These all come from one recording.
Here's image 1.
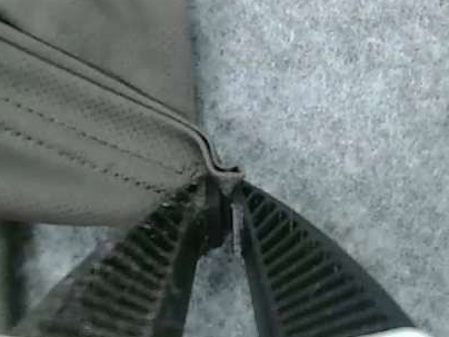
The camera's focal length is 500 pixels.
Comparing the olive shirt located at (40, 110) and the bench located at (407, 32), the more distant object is the bench.
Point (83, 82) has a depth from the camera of 150 millimeters.
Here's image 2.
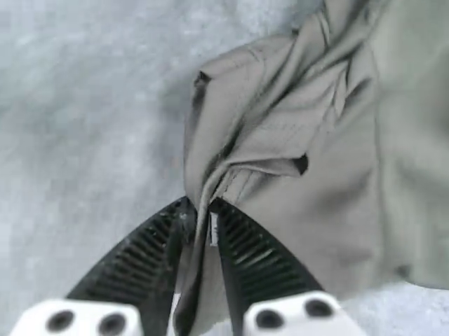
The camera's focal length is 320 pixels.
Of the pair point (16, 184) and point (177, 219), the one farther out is point (16, 184).
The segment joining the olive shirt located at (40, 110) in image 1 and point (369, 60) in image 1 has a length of 109 millimeters.
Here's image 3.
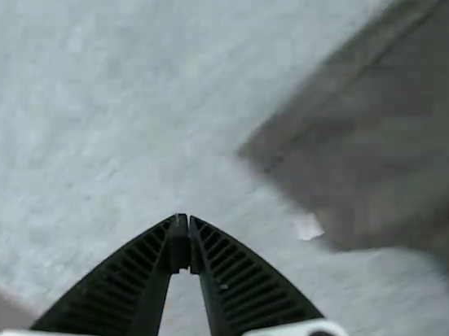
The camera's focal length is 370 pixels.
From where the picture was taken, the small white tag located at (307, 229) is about 241 millimeters away.
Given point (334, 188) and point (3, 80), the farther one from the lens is point (334, 188).
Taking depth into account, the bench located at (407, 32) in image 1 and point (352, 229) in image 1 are 73 millimeters apart.
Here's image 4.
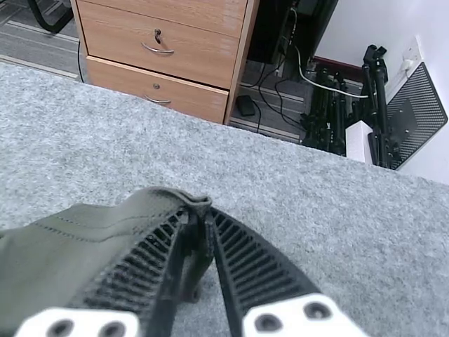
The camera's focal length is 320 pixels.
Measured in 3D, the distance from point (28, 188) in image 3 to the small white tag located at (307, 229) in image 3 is 181 millimeters.
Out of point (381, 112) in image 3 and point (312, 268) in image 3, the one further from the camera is point (312, 268) in image 3.
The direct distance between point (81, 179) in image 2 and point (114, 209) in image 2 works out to 25 millimeters.
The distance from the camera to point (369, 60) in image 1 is 174 millimeters.
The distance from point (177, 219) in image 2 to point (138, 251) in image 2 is 23 millimeters.
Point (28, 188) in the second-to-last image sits 233 millimeters from the camera.
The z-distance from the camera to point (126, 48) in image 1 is 157 millimeters.
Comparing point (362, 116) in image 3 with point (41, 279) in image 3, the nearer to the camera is point (362, 116) in image 3.
